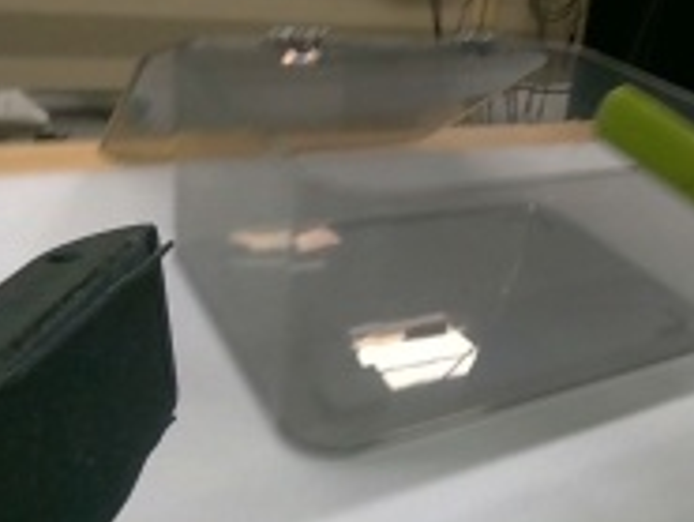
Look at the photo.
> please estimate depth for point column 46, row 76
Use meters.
1.460m
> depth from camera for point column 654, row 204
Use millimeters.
287mm
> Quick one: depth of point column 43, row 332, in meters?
0.075m
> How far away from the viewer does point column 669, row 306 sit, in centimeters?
32.2cm
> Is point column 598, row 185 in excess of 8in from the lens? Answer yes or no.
Yes
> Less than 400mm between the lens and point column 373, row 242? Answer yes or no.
Yes
